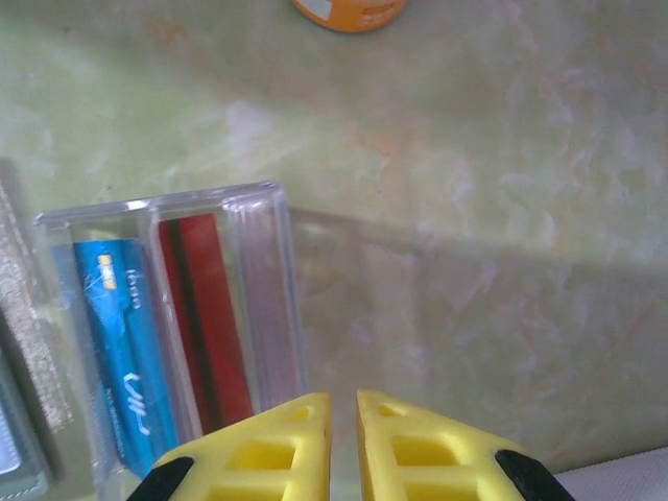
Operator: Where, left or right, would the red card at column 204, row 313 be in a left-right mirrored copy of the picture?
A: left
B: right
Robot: B
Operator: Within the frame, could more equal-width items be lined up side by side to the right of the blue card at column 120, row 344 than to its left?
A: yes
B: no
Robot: A
